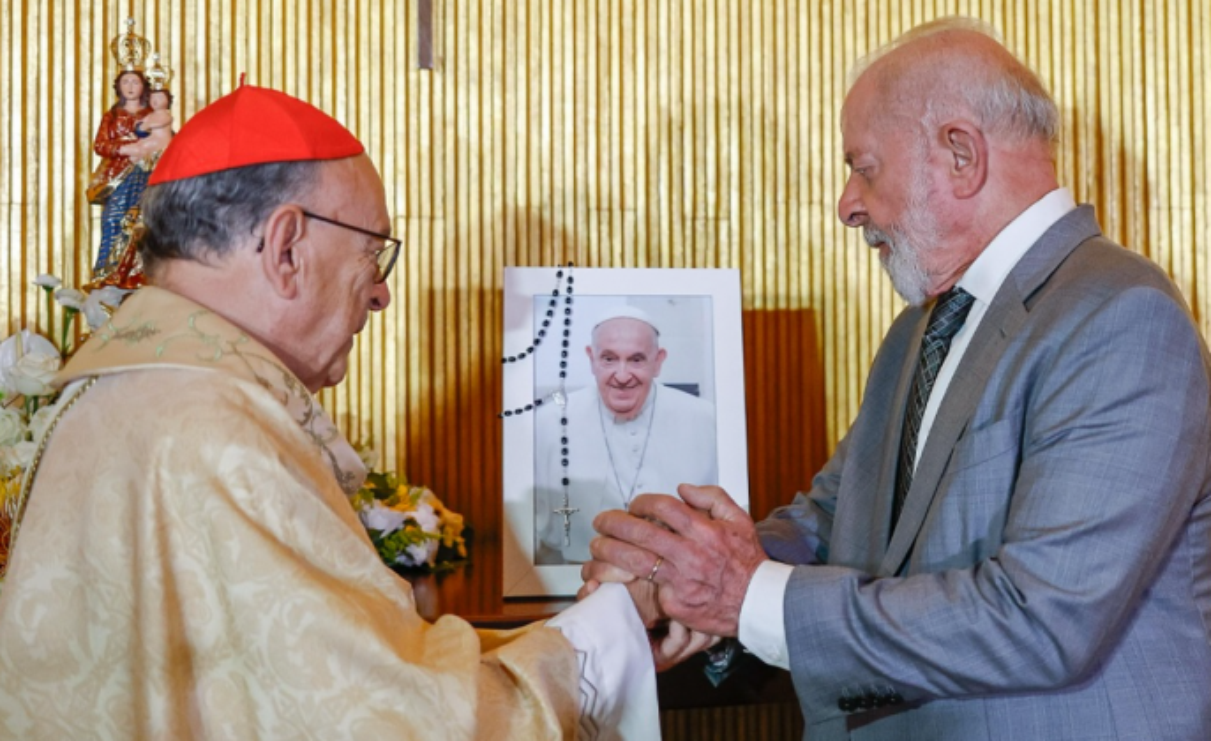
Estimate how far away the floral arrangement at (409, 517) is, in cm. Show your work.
Edges: (356, 492), (461, 562)
Actual size ≈ 26.8 cm
Size in the image = √((461 − 356)² + (562 − 492)²) = 126 px
Focal length ≈ 1280 px
Distance from the camera = focal length × actual size / size in the image = 1280 × 26.8 / 126 = 272.3 cm
